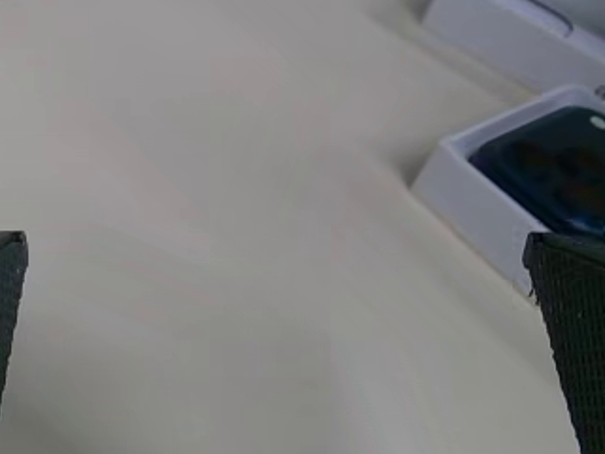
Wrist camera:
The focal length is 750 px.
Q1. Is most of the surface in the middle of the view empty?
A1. Yes, it's mostly bare

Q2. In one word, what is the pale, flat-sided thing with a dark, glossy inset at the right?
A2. Box

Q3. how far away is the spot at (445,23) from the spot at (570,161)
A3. Roughly 11 cm in a straight line.

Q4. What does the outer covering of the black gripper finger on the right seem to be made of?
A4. Ridged black rubber

